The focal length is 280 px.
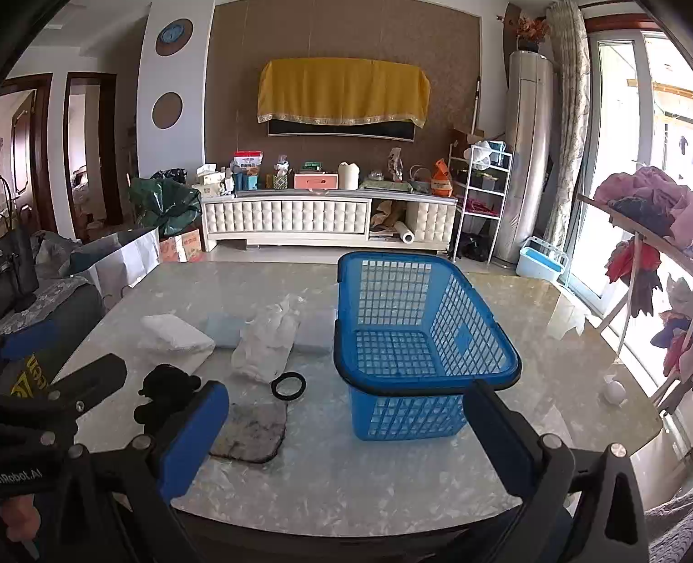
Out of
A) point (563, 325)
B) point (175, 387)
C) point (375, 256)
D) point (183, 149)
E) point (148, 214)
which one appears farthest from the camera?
point (183, 149)

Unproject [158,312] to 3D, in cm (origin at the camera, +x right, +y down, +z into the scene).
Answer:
(-37.8, 5.5, 46.4)

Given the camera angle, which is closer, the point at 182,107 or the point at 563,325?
the point at 563,325

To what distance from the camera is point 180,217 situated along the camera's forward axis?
1.50 m

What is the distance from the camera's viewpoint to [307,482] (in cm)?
22.8

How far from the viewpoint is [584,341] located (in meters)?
0.44

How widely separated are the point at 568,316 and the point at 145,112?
2.84 metres

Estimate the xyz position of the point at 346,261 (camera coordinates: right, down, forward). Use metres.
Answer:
(0.001, -0.027, 0.389)

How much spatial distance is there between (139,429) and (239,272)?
0.43 meters

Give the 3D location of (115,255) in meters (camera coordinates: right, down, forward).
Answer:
(-0.994, -0.138, 0.890)

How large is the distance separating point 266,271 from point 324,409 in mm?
397

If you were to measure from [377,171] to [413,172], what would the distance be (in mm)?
295

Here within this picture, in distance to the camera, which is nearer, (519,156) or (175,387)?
(175,387)

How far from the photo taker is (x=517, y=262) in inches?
72.06

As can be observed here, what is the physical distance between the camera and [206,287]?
1.817ft

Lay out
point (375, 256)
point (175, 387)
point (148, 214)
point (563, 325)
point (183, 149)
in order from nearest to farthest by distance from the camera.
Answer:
point (175, 387), point (375, 256), point (563, 325), point (148, 214), point (183, 149)

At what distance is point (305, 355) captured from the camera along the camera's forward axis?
39.5 cm

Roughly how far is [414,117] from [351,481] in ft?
6.74

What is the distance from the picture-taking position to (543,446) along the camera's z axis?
55 millimetres

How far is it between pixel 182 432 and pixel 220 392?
0.03 m

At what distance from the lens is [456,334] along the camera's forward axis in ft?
1.17

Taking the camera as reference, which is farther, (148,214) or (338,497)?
(148,214)

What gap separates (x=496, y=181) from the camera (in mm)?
1628
